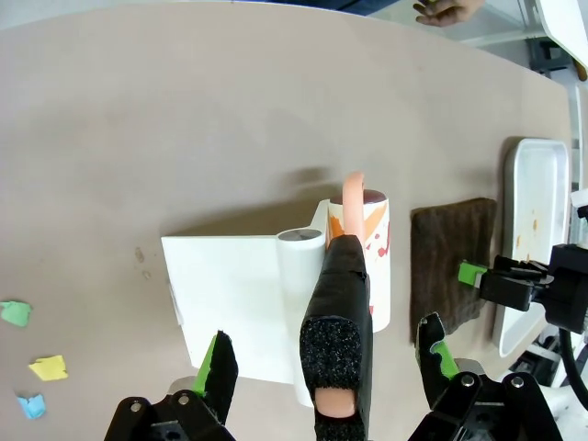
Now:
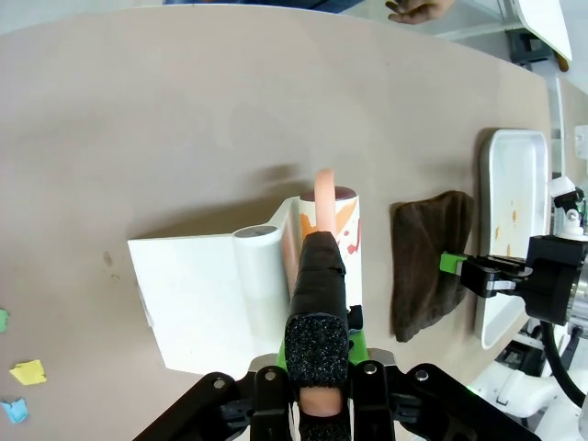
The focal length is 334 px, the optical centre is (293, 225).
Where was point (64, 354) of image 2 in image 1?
[88, 350]
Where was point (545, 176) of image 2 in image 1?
[565, 187]
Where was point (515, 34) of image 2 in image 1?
[536, 42]
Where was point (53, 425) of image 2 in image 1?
[72, 422]
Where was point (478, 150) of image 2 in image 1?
[503, 158]
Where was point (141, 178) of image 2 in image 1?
[176, 175]
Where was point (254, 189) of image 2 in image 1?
[289, 191]
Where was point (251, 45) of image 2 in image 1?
[288, 46]
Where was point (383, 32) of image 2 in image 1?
[415, 38]
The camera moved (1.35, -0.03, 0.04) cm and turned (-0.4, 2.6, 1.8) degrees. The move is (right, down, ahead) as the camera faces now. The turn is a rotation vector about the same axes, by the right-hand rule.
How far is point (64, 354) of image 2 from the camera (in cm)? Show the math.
Match in image 1: (88, 350)
Lens distortion: too large to triangulate
Depth ≈ 18.7 cm
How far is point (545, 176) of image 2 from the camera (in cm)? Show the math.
Match in image 1: (565, 187)
Lens distortion: too large to triangulate
Depth ≈ 56.2 cm
